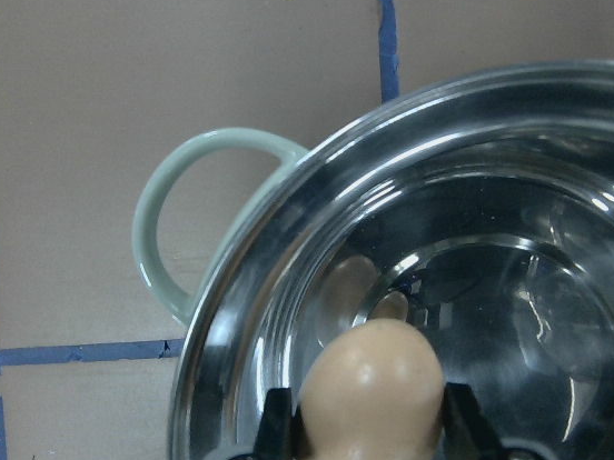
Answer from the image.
Which of these is closer to the viewer: the spot at pixel (359, 220) or the spot at pixel (416, 298)?
The spot at pixel (359, 220).
I need to know: is the spot at pixel (207, 315) over 3.8 inches from the camera? (Y/N)
Y.
Checking: how far is the spot at pixel (211, 450) from my camera right now (inches)?
6.7 inches.
Which is closer: the spot at pixel (66, 323), the spot at pixel (537, 262)?
The spot at pixel (537, 262).
Distance from the spot at pixel (359, 220) to the spot at pixel (207, 315) (inches)?
2.7 inches.
Camera distance of the spot at pixel (509, 126) (inches)?
6.4 inches.
